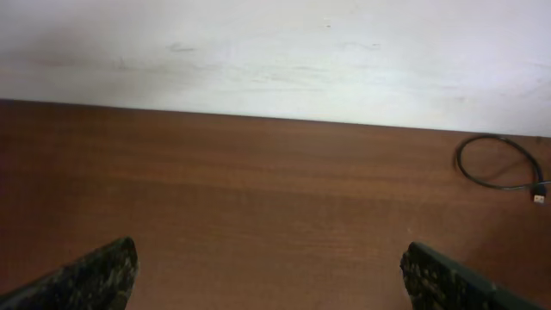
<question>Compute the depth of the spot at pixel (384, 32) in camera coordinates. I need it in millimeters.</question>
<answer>356 mm, roughly.</answer>
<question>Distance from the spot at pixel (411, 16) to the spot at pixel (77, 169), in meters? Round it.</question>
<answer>About 0.61 m.</answer>
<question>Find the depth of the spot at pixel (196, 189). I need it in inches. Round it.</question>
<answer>20 in, roughly.</answer>
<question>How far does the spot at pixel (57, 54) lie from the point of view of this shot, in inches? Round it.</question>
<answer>I'd estimate 18 in.</answer>
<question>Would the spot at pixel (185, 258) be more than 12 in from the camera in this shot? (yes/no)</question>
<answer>yes</answer>
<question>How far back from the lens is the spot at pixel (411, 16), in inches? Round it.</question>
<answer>Somewhere near 13 in.</answer>
